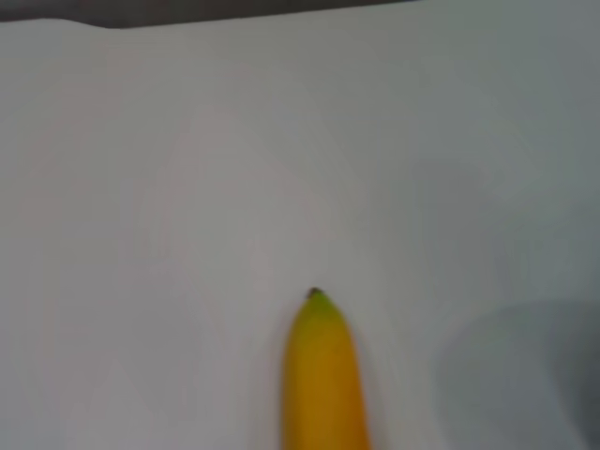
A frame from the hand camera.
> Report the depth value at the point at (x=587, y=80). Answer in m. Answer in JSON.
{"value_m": 0.449}
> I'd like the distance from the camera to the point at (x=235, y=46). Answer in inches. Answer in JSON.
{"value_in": 16.7}
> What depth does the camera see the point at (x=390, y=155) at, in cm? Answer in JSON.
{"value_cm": 37.2}
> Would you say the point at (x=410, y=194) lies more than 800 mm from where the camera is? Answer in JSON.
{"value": false}
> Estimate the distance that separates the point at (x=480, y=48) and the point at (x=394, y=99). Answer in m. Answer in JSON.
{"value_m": 0.107}
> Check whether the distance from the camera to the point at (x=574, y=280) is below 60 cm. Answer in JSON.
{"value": true}
